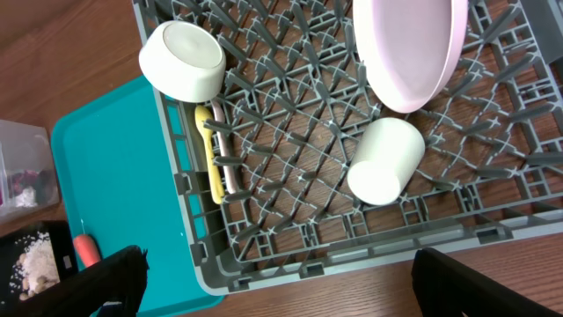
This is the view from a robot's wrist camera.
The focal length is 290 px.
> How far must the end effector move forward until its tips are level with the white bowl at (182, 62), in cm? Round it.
30 cm
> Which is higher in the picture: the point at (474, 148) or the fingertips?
the point at (474, 148)
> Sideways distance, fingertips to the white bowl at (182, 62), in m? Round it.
0.12 m left
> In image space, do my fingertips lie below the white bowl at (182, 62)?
yes
